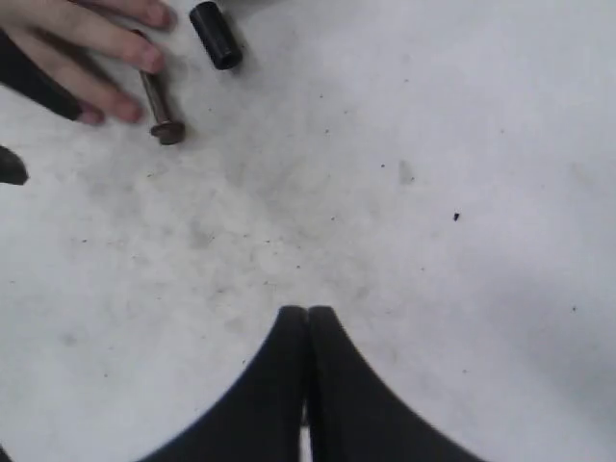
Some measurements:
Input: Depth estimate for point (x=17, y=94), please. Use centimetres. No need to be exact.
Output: About 34 cm.
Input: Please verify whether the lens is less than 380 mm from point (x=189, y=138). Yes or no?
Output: Yes.
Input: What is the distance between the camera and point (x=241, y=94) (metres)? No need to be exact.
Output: About 0.28 m.
